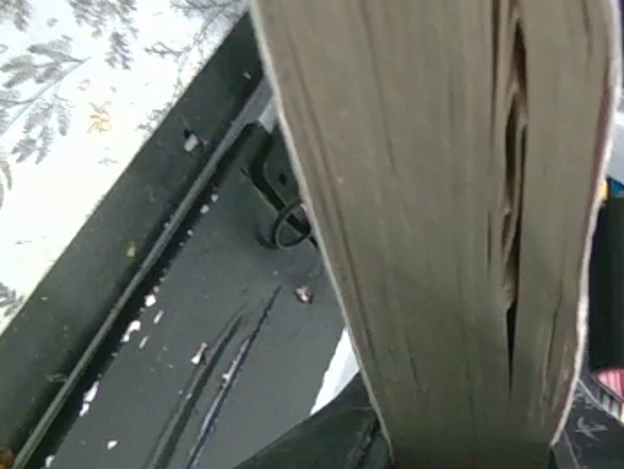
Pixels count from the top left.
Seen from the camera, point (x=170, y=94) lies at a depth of 396 mm.
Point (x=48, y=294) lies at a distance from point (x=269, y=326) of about 117 mm.
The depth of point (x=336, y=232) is 70 mm.
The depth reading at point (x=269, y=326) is 416 mm.
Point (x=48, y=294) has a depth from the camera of 338 mm.
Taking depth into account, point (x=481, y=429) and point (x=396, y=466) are 14 mm apart.
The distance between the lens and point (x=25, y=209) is 332 mm.
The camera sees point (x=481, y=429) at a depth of 86 mm.
